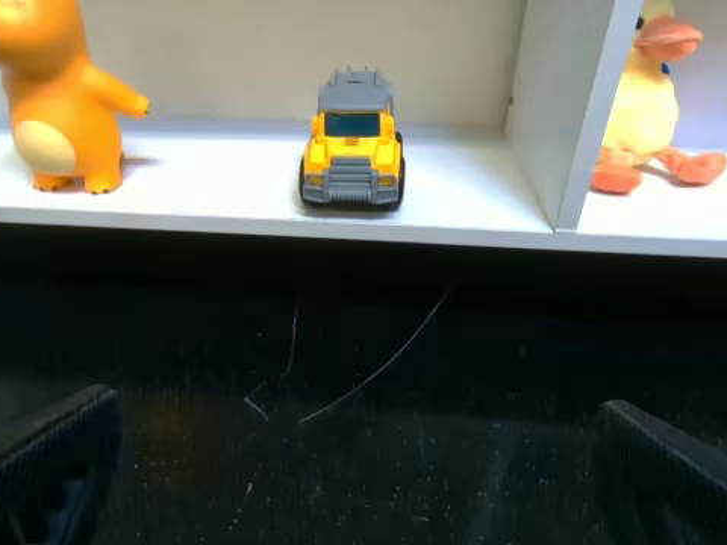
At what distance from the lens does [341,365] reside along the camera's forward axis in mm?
321

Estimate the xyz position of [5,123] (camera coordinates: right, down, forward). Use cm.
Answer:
(-35.0, -14.6, 45.3)

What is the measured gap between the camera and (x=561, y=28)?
0.300 m

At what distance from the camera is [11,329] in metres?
0.340

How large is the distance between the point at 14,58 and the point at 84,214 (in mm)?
96

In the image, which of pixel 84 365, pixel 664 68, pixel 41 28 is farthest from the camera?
pixel 664 68

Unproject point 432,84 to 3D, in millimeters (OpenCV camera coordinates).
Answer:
(59, -163, 428)

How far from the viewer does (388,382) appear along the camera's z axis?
1.014 feet

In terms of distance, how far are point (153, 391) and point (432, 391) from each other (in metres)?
0.172

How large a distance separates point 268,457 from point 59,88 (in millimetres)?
257

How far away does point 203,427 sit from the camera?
0.275 metres

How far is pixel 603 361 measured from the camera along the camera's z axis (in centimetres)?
33.1

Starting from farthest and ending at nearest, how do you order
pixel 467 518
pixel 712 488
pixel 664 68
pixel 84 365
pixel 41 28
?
pixel 664 68
pixel 84 365
pixel 41 28
pixel 467 518
pixel 712 488

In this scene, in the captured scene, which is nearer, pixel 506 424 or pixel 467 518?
pixel 467 518

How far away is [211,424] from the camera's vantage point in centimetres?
27.6

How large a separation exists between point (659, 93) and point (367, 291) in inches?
9.42

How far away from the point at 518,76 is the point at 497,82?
2.9 cm

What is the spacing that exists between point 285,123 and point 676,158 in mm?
307

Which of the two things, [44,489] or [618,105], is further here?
[618,105]

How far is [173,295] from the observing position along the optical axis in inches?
14.91

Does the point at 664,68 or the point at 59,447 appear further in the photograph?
the point at 664,68

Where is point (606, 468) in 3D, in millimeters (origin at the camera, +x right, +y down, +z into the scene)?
(46, 37, 96)

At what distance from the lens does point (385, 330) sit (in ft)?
1.150
